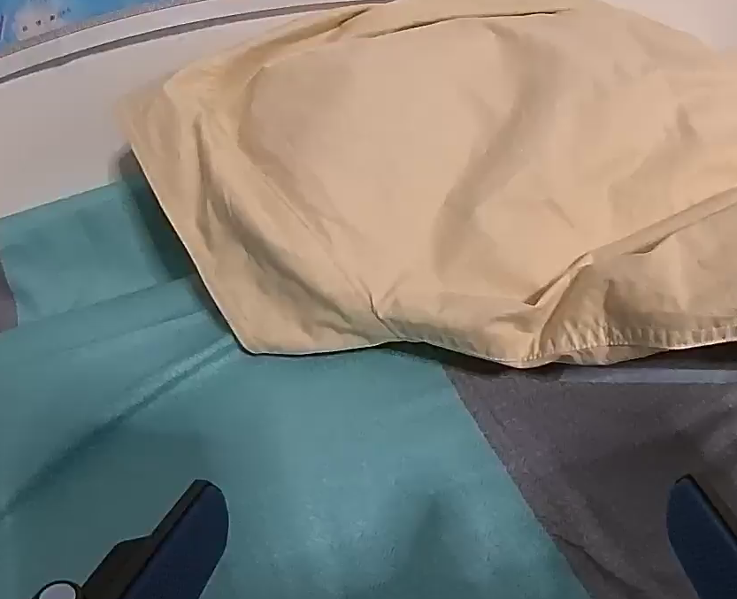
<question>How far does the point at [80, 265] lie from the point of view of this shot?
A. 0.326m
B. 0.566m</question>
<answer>A.</answer>
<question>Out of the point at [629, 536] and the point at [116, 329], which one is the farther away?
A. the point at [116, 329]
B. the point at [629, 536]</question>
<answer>A.</answer>
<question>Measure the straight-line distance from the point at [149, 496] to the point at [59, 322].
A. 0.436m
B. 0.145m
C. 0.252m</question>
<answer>B.</answer>
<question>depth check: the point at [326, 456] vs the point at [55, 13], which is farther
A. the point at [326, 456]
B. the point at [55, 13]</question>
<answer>B.</answer>
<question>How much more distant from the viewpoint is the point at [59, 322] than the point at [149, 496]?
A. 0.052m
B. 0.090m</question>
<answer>B.</answer>
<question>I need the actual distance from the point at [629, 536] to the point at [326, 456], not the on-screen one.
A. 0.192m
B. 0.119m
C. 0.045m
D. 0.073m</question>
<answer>B.</answer>
